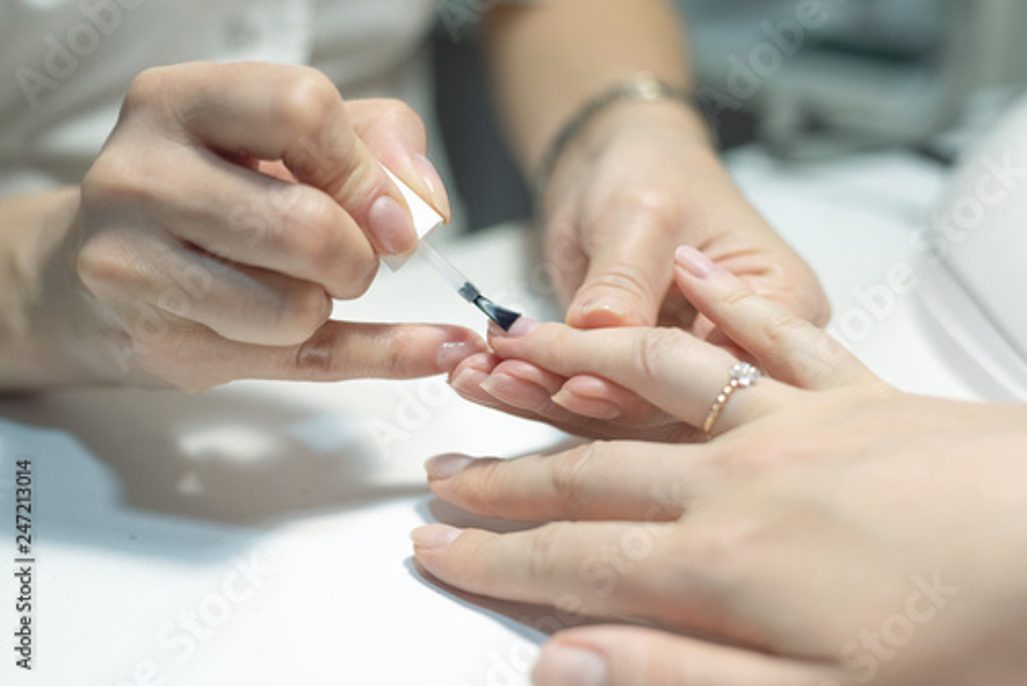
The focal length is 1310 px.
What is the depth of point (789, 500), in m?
0.26
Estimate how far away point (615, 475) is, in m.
0.28
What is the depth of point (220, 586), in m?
0.29
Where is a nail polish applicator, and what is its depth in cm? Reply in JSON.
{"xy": [440, 259], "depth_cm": 31.6}
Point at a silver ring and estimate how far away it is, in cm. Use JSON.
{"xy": [728, 391], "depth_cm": 28.8}
